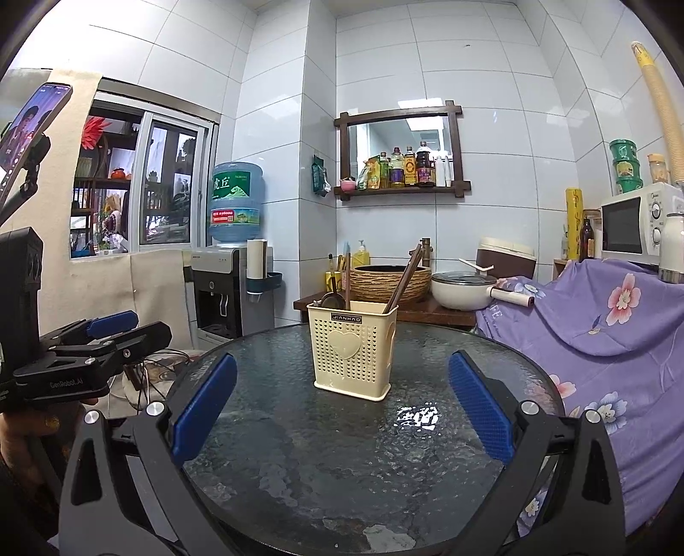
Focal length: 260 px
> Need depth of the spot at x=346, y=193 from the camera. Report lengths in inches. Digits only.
57.7
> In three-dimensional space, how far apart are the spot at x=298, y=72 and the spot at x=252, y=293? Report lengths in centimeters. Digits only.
121.0
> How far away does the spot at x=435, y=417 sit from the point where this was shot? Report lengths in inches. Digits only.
13.6
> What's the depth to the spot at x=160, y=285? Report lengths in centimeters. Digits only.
102.7
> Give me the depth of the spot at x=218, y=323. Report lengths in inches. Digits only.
46.4
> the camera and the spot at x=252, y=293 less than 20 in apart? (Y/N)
N
